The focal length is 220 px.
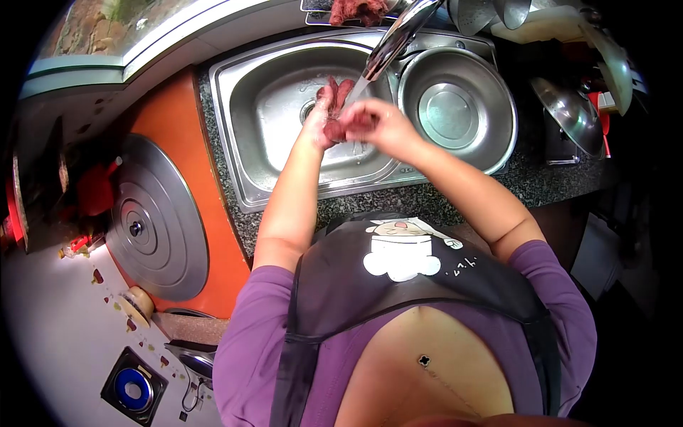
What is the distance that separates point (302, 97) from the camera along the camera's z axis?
0.63 m

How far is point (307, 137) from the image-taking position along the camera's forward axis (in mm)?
405

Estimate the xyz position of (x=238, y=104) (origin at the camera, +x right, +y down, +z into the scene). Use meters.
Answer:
(-0.258, -0.317, 0.504)

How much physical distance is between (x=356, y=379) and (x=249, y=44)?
0.67 metres

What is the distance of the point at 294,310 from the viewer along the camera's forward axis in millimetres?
198

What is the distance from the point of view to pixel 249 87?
0.50 meters

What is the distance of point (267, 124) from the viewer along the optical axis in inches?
25.78

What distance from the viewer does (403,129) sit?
28.6 centimetres

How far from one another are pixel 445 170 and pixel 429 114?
0.36 m

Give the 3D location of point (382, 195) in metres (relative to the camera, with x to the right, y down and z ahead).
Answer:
(0.127, -0.062, 0.554)

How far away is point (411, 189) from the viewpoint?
545mm

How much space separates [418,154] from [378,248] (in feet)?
0.51

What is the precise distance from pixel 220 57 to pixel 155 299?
1.03m

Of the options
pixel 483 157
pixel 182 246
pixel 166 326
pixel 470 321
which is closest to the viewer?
pixel 470 321

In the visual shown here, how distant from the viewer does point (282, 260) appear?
31.0 centimetres

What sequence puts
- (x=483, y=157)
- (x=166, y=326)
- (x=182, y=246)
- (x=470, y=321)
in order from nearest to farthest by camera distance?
(x=470, y=321) → (x=483, y=157) → (x=182, y=246) → (x=166, y=326)

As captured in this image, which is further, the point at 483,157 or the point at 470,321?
the point at 483,157

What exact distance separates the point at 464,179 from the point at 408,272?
16.2 cm

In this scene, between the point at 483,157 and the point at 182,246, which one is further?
the point at 182,246

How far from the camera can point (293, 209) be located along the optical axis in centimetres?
36.6

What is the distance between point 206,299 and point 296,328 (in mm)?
708

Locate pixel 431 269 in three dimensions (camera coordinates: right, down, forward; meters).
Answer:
(0.110, 0.056, 0.222)
